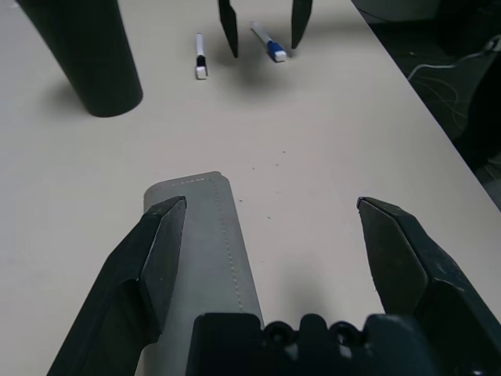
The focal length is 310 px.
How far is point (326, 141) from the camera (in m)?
0.26
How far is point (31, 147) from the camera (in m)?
0.28
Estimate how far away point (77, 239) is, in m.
0.21
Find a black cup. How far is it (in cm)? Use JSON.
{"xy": [82, 31], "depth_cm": 23.8}
